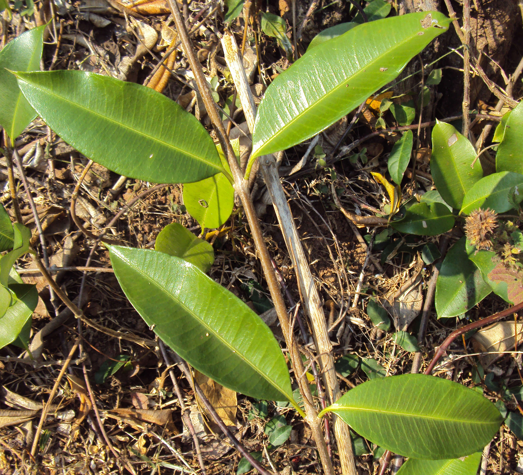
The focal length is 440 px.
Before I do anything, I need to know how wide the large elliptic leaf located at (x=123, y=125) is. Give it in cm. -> It measures about 4.5 cm.
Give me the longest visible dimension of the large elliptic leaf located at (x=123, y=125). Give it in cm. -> Around 11.5 cm, longest side.
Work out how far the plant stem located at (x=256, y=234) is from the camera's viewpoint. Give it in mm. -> Close to 251 mm.
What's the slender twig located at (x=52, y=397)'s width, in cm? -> Best guess: 0.3 cm.
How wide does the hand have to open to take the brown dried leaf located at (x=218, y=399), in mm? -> Approximately 24 mm.
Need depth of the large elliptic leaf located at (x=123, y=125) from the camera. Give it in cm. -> The large elliptic leaf located at (x=123, y=125) sits about 22.7 cm away.
